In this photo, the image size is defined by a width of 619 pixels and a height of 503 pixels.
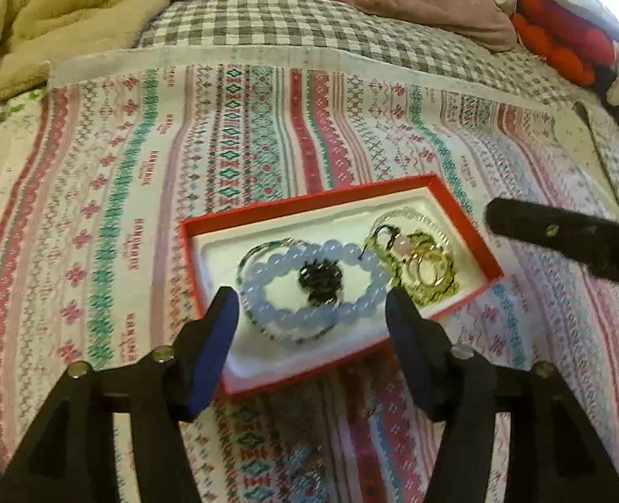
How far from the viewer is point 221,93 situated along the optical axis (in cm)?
28.2

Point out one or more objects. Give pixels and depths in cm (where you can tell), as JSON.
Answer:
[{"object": "red box", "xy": [308, 200], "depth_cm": 17.9}, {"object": "pale blue bead bracelet", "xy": [273, 262]}, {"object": "checked bed sheet", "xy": [273, 23], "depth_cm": 31.5}, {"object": "patterned cloth", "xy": [124, 202], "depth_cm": 20.6}]

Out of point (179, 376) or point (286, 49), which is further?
point (286, 49)

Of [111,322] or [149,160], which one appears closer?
[111,322]

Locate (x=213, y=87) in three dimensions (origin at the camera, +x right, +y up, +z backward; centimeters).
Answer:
(-10.1, 16.8, -27.5)

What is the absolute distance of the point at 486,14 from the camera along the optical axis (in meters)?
0.485

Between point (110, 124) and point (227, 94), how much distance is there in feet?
0.442

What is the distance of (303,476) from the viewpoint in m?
0.148

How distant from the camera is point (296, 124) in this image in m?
0.299

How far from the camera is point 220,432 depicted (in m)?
0.153

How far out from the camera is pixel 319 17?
346 mm

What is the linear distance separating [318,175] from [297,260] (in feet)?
0.358

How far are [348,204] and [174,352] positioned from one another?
0.480 feet

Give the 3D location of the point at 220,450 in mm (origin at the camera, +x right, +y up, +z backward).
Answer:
(-51, -118, -148)

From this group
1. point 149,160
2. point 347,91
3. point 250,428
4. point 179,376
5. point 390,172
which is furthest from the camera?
point 347,91

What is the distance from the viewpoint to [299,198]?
0.175 metres

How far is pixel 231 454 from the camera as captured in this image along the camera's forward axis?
148mm

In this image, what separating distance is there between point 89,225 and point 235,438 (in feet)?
0.603
